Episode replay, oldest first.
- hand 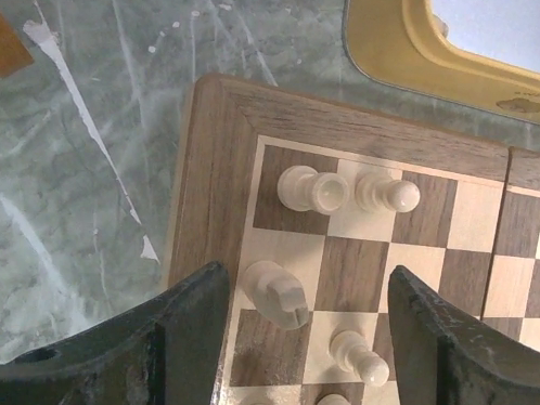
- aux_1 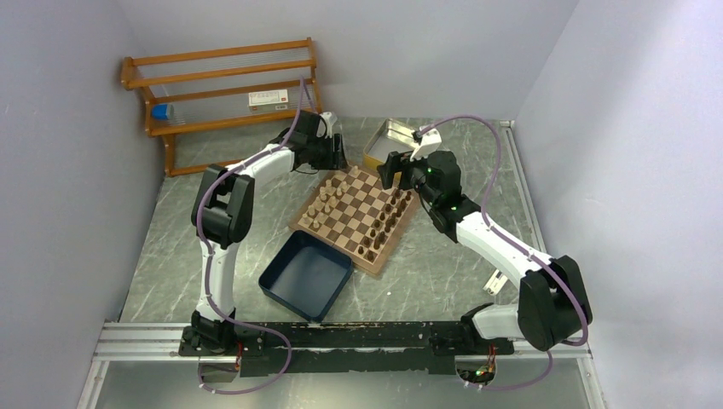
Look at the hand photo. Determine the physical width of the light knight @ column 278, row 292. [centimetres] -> 1.8
